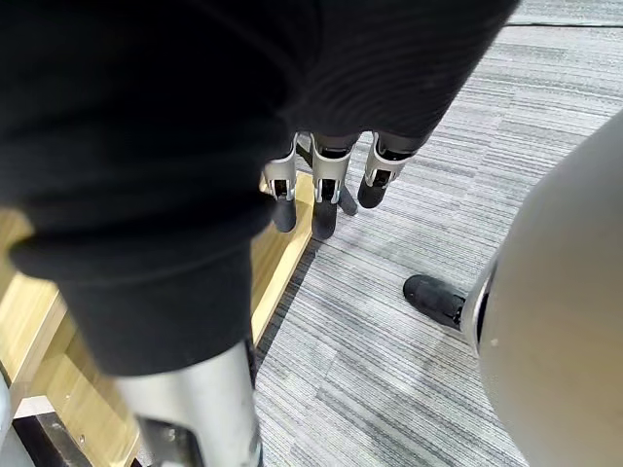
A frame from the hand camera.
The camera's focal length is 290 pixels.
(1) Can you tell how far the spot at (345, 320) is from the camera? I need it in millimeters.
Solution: 585 millimeters.
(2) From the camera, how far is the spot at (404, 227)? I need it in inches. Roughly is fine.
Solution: 23 inches.
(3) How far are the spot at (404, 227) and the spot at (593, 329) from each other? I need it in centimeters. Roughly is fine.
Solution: 50 centimeters.
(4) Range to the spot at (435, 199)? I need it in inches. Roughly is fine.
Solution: 22 inches.
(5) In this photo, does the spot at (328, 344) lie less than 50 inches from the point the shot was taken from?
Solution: Yes.
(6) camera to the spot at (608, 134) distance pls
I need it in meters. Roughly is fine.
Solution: 0.10 meters.
